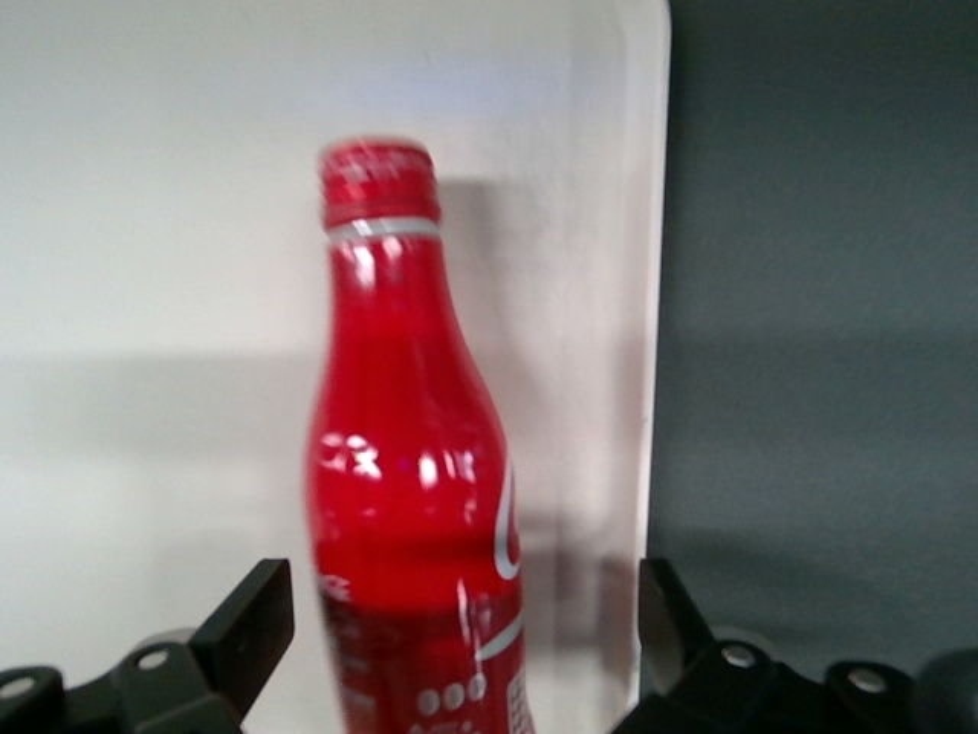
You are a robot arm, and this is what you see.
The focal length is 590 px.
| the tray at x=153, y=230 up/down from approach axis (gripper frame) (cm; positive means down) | -9.3 |
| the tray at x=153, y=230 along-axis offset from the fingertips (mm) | 50 |
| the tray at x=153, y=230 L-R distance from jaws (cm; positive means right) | -10.4 |
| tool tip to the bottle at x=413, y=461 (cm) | 4.0 |
